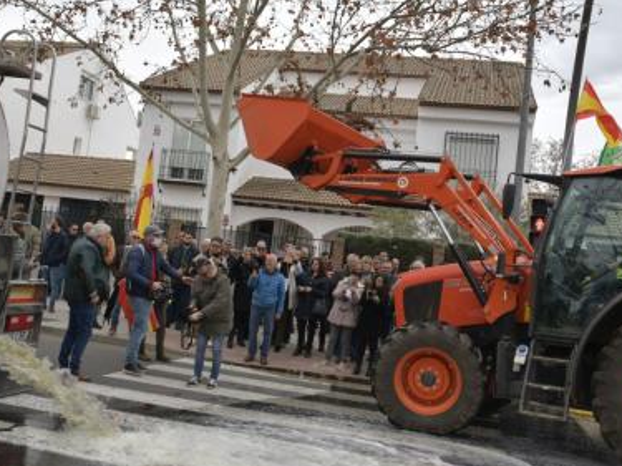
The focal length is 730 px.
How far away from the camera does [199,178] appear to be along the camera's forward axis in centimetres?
2906

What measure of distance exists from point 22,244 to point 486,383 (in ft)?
16.0

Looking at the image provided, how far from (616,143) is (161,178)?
781 inches

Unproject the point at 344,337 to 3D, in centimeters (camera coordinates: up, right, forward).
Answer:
(-170, 54, 1184)

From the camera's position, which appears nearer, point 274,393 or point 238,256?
point 274,393

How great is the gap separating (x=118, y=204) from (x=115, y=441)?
2053 cm

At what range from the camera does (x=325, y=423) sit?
7406 millimetres

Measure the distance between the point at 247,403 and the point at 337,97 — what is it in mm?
23067

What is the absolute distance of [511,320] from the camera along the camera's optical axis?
739 centimetres

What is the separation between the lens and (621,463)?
6.94 m

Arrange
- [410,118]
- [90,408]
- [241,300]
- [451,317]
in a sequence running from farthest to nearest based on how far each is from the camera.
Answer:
1. [410,118]
2. [241,300]
3. [451,317]
4. [90,408]

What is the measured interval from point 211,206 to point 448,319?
730 cm

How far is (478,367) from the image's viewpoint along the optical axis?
286 inches

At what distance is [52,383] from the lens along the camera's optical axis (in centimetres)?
632

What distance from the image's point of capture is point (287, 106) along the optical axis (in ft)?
25.0

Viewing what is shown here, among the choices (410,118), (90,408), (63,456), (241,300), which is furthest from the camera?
(410,118)

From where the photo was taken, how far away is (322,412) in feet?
26.6

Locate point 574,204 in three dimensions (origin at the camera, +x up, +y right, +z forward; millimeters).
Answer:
(273, 2543, 7015)

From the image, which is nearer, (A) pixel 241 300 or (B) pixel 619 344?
(B) pixel 619 344

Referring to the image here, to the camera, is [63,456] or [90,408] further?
[90,408]

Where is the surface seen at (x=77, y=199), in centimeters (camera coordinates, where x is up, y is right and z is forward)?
(142, -998, 3094)

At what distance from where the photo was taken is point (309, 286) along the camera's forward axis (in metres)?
12.7

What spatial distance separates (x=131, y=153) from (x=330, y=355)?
35.8 metres
